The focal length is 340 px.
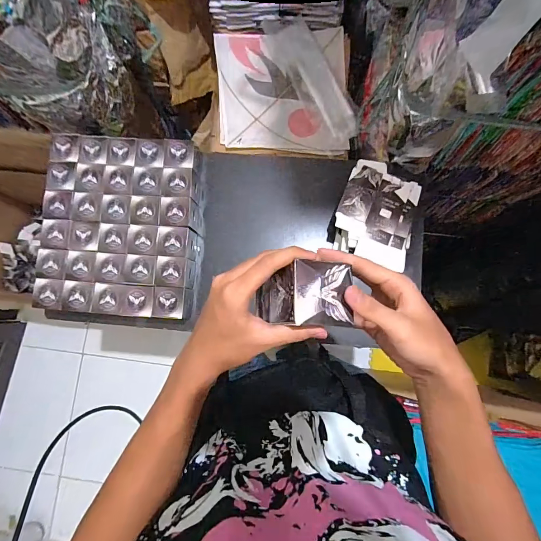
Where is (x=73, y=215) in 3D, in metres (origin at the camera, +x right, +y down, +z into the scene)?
(-0.400, -0.110, 0.679)

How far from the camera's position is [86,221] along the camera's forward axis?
2.222 feet

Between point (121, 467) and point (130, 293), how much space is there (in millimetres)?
376

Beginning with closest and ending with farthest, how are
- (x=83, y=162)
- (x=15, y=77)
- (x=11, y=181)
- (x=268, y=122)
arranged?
1. (x=15, y=77)
2. (x=83, y=162)
3. (x=268, y=122)
4. (x=11, y=181)

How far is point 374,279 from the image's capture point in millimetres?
327

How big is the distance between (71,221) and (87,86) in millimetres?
273

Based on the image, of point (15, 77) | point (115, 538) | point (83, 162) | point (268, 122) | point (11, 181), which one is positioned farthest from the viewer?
point (11, 181)

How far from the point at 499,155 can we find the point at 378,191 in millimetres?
299

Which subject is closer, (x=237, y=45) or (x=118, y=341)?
(x=237, y=45)

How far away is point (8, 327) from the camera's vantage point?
1.42 meters

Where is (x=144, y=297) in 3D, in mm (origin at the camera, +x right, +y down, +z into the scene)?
(-247, 53, 654)

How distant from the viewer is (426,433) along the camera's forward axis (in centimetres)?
33.9

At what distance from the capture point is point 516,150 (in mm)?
679

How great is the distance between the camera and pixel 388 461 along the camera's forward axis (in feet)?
1.13

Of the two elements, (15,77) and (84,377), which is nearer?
(15,77)

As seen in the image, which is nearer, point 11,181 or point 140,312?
point 140,312

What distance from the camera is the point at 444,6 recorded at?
0.48 m

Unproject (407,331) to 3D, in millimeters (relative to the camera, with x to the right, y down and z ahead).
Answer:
(120, 54, 293)

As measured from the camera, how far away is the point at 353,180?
0.64 m

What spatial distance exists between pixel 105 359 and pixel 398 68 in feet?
4.99

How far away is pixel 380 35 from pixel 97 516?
1056 mm

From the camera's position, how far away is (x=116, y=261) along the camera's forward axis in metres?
0.66

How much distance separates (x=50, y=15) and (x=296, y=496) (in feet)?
2.36
